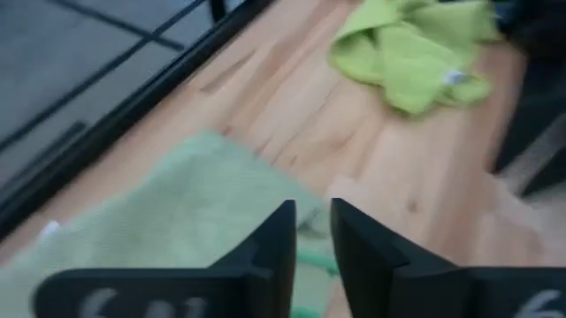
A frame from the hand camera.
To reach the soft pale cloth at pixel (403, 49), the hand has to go right.
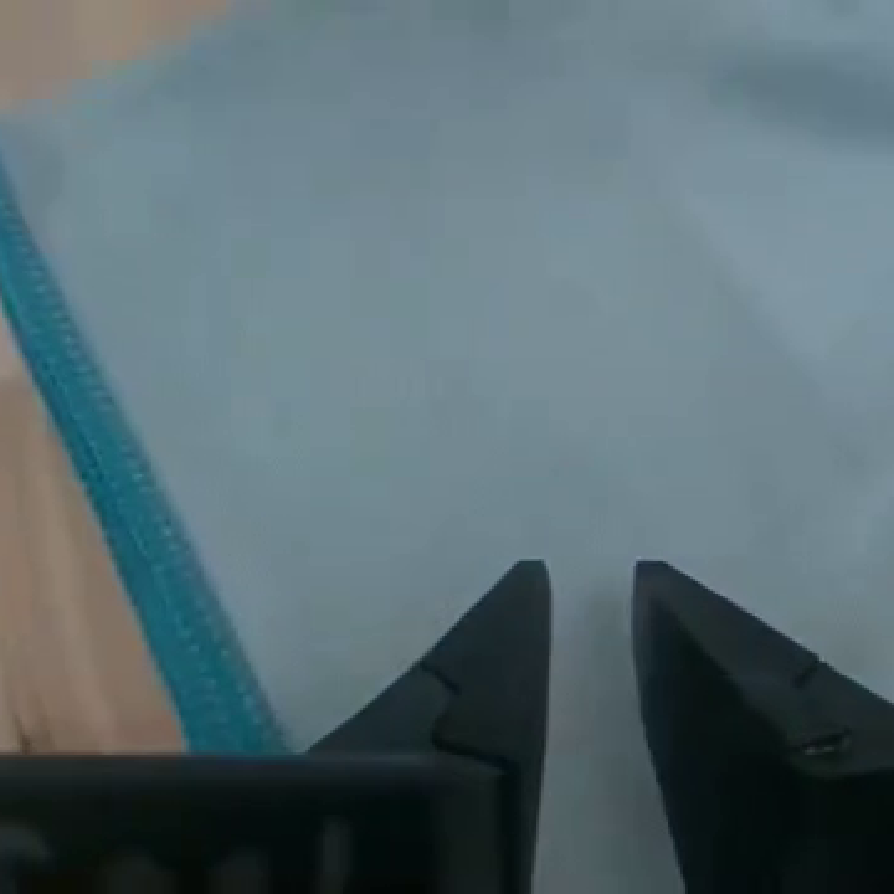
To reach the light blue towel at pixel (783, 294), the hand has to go right.
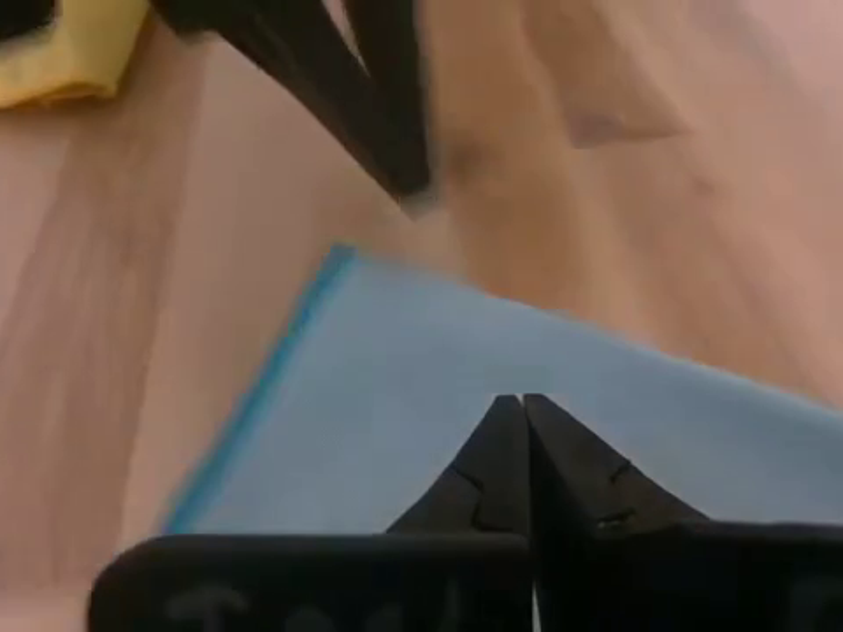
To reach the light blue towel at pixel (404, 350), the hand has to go left.
